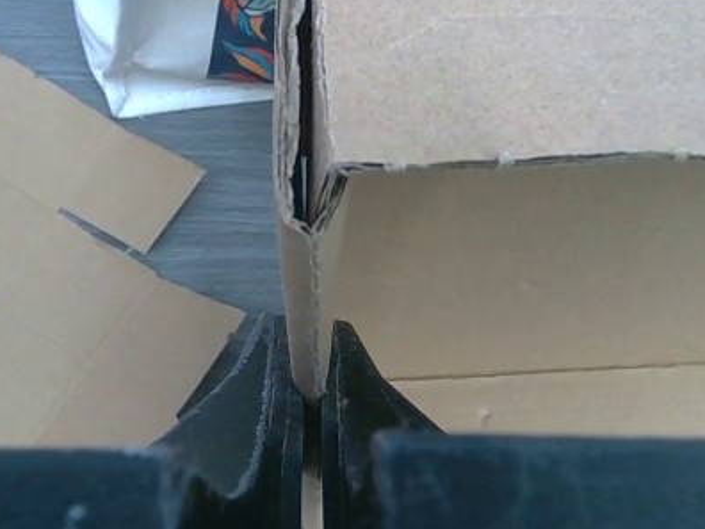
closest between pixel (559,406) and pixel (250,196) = pixel (559,406)
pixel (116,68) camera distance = 37 cm
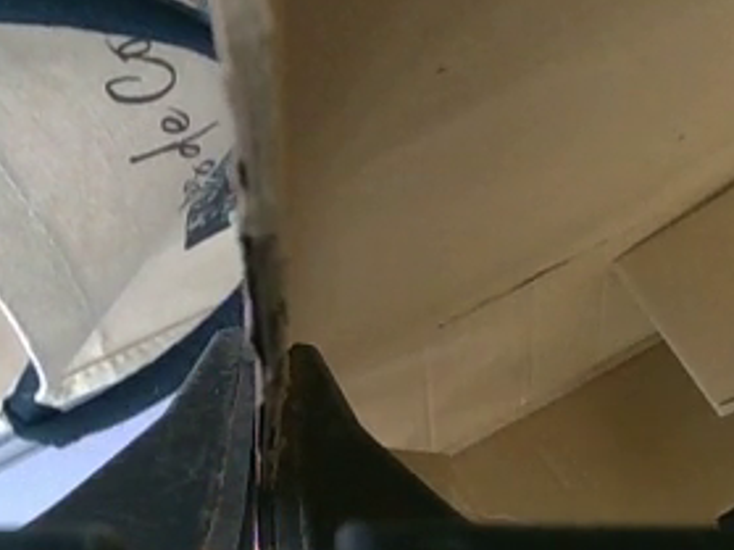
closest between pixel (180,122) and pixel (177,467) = pixel (177,467)
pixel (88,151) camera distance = 30 cm
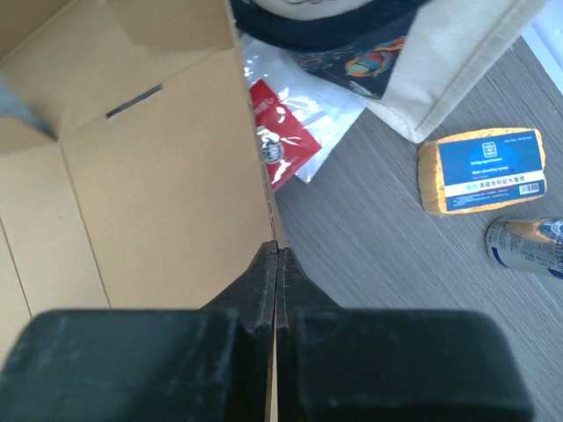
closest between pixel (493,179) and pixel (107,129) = pixel (107,129)
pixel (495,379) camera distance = 3 cm
